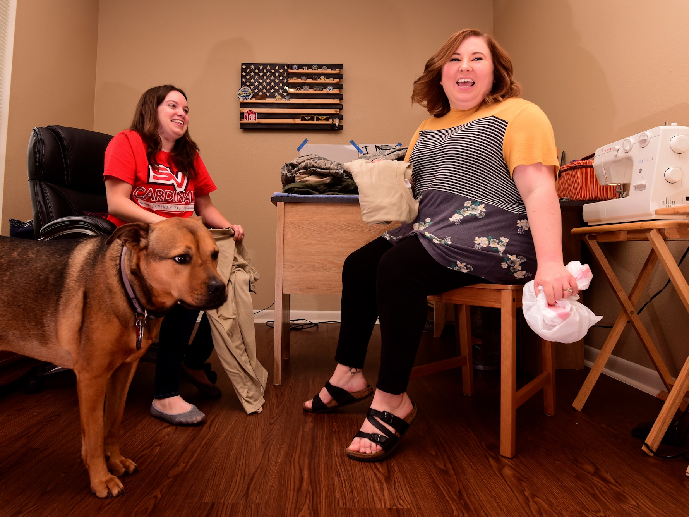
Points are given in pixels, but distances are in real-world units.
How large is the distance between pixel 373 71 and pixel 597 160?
2436 millimetres

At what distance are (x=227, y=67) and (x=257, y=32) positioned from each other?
1.29ft

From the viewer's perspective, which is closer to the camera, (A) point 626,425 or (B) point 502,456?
(B) point 502,456

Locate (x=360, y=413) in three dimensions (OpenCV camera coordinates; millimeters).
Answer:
(60, 567, 1609)

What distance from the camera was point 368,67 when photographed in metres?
3.76

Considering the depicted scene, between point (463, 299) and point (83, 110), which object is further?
point (83, 110)

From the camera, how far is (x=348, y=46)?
3758mm

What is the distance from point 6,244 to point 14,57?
7.39 ft

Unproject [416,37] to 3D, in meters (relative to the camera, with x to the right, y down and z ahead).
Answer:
(0.62, -1.89, 3.78)

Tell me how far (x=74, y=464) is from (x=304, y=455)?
24.4 inches

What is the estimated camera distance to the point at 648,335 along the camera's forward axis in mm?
1690

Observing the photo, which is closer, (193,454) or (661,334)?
(193,454)

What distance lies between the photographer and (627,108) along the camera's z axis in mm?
2159

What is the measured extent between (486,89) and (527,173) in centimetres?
36

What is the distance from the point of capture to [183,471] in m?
1.15

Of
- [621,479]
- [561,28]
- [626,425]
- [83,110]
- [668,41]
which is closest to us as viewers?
[621,479]

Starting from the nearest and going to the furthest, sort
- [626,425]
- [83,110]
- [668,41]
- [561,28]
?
[626,425] < [668,41] < [561,28] < [83,110]

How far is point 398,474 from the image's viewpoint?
3.82 feet

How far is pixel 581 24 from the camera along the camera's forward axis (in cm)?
258

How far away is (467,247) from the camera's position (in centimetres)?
129

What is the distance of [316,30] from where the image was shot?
3.74 m

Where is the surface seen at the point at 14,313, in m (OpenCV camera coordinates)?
(-0.81, 0.14, 1.06)

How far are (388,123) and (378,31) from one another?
800mm
